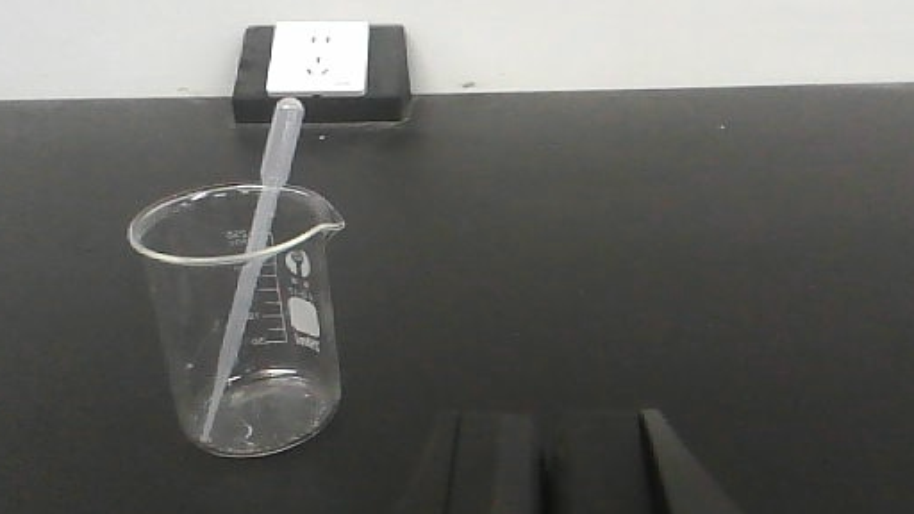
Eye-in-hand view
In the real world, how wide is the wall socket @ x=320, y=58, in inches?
3.4 in

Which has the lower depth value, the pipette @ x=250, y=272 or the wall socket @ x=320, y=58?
The pipette is in front.

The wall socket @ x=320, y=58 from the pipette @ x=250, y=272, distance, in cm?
It comes to 51.6 cm.

